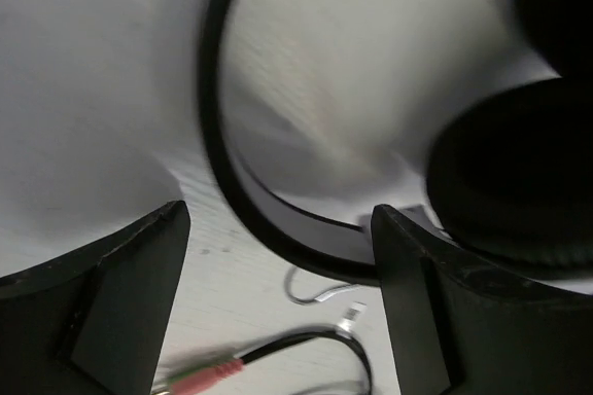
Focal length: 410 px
The pinkish-red plug at <203, 379> lies to the gripper's left.
